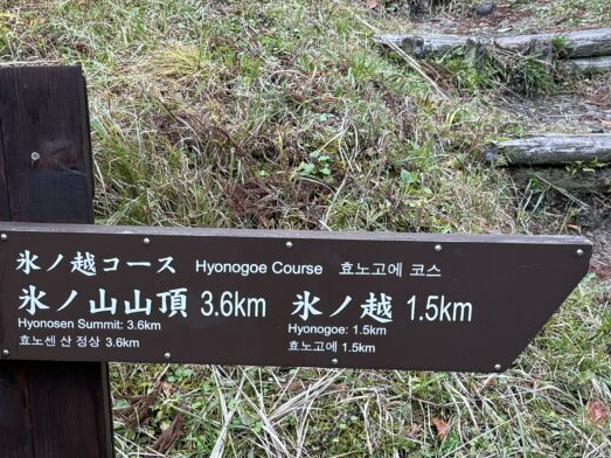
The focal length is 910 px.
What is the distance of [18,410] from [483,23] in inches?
197

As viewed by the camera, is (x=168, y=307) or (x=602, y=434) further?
(x=602, y=434)

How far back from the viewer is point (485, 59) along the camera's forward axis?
524 cm

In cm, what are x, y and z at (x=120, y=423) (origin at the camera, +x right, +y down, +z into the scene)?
(-60, 63, 287)

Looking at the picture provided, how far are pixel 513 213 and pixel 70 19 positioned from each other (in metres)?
2.17

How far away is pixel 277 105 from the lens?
3887 millimetres

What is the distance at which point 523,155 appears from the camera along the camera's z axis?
4339mm

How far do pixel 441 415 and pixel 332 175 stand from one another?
3.62 ft

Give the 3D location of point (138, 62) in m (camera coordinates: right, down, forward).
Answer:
(-0.70, -0.70, 3.86)

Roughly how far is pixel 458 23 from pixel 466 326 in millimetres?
4828

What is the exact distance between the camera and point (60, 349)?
1507 mm

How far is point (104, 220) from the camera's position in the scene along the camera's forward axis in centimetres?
329

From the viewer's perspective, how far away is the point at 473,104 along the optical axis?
4789 mm

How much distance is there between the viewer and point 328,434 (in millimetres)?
2900

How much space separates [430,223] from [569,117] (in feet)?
5.91

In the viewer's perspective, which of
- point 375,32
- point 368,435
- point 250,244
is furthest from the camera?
point 375,32

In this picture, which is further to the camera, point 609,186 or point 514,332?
point 609,186

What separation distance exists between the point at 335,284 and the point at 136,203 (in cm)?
187

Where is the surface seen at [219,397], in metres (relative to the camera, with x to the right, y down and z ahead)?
(-0.28, 0.55, 2.91)

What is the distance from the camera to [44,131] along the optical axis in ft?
4.91

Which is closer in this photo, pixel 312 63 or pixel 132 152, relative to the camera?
pixel 132 152

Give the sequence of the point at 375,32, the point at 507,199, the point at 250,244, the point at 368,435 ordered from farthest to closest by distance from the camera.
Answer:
the point at 375,32, the point at 507,199, the point at 368,435, the point at 250,244

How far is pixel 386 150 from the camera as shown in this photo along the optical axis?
3.80m
